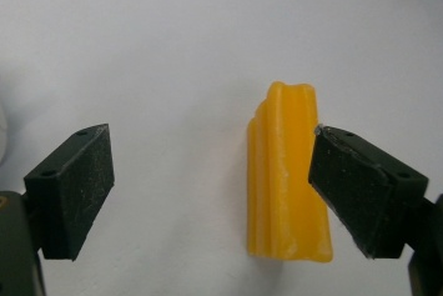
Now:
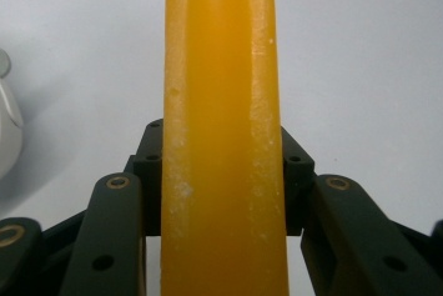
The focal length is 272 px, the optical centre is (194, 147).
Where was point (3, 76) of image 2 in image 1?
out of view
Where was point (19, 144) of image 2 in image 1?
[2, 146]
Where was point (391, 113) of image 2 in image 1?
[352, 115]
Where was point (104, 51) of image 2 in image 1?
[85, 71]
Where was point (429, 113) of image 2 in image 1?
[390, 114]
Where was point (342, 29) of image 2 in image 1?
[301, 44]
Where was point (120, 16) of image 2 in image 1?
[101, 42]
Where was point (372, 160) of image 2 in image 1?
hidden
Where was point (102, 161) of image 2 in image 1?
hidden
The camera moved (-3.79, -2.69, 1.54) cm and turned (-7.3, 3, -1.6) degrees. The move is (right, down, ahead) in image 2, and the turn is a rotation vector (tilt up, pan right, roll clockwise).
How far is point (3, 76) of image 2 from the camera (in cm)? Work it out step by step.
Match in image 1: out of view, so can't triangulate
Depth ≈ 16.0 cm
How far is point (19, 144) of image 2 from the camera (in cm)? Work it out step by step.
Match in image 1: (2, 146)
Lens distortion: small
Without the rotation = (2, 146) rotated by (7.3, -3, 1.6) degrees = (-22, 105)
Disparity in x = -22 − 19 = -41 px
Pixels from centre = -22 − 194 = -216 px
Depth = (focal length × move right − pixels from centre × move ahead) ÷ disparity = (272 × (-3.79) − (-216) × 1.54) ÷ (-41) = (-1030.88 − (-332.64)) ÷ (-41) = -698.24 ÷ (-41) = 17.0 cm
